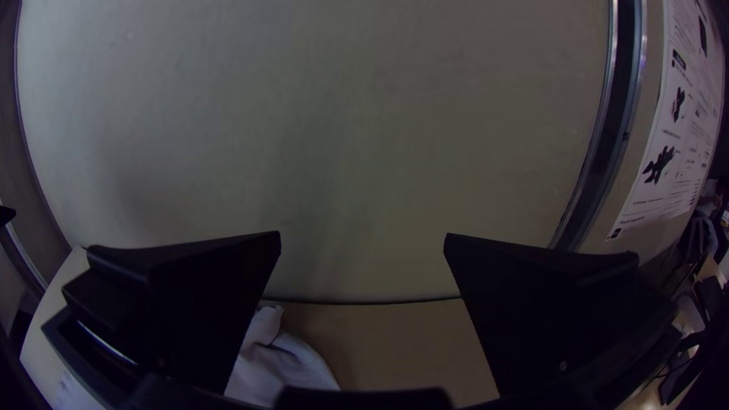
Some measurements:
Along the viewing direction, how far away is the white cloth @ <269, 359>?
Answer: It's about 323 millimetres away.
